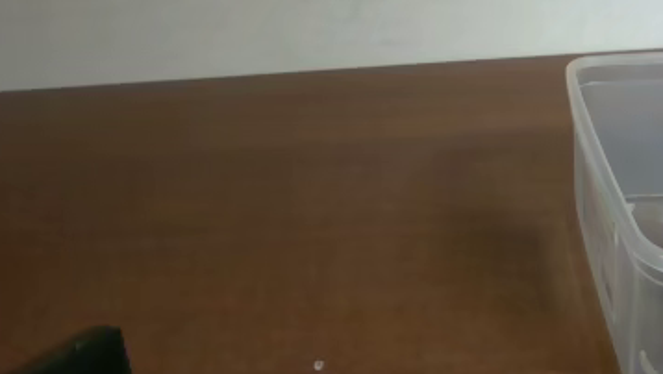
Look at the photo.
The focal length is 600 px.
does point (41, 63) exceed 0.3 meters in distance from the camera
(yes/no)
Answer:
Yes.
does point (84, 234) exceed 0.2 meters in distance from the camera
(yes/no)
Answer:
Yes.
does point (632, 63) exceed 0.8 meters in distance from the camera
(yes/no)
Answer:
No.
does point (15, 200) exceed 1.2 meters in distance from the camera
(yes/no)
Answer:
No.
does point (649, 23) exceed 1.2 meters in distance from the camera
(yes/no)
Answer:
No.
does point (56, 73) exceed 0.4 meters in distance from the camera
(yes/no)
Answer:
Yes.
